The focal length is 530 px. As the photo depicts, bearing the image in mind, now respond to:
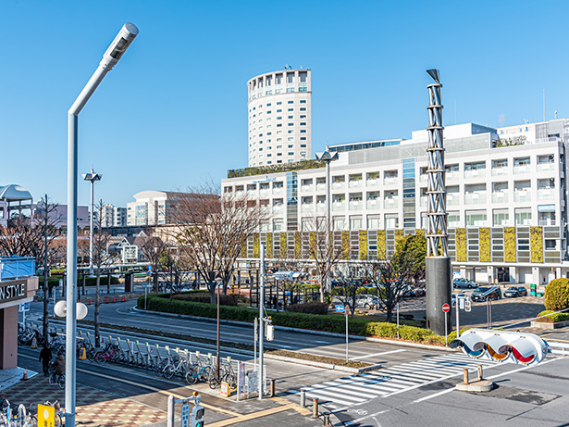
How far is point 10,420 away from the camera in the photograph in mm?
15054

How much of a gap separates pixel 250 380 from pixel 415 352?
13708mm

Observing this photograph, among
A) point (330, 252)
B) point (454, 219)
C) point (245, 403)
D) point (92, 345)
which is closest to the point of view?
point (245, 403)

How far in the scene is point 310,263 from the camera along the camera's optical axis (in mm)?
71185

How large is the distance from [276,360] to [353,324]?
362 inches

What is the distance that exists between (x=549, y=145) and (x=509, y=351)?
186 feet

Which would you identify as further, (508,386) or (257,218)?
(257,218)

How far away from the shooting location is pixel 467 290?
63399 millimetres

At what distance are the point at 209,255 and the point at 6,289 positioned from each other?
30.3 metres

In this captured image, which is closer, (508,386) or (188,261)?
(508,386)

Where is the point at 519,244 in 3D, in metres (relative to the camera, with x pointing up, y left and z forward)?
(-3.89, -29.88, 67.27)

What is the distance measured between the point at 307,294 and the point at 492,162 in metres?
35.2

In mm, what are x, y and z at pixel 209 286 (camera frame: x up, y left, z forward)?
(-6765, 6934, 48495)

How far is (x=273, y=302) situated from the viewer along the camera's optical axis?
1921 inches

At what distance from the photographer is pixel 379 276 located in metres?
44.2

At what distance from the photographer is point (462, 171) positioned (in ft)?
235

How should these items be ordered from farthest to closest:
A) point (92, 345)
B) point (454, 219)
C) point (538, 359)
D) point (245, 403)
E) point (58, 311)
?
point (454, 219) → point (92, 345) → point (245, 403) → point (538, 359) → point (58, 311)

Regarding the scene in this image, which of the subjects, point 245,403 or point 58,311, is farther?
point 245,403

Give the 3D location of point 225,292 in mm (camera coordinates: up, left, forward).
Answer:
(-7522, 5663, 50139)

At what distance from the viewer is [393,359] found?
2818 cm

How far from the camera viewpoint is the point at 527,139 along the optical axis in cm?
7830

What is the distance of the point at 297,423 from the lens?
16961 mm

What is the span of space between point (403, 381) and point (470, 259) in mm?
52060
